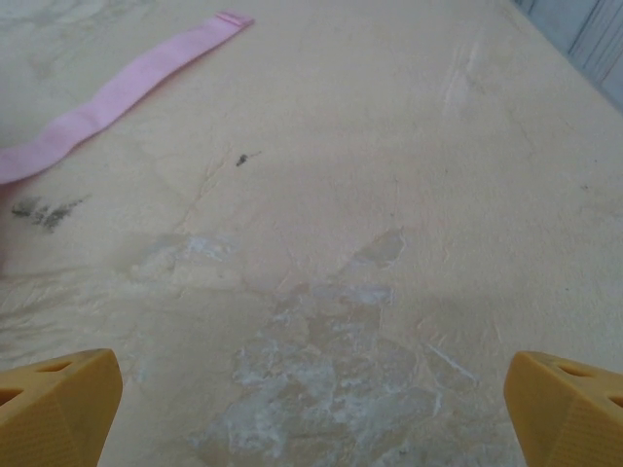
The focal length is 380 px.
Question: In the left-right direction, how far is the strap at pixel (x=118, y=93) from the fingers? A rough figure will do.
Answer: 12cm to the left

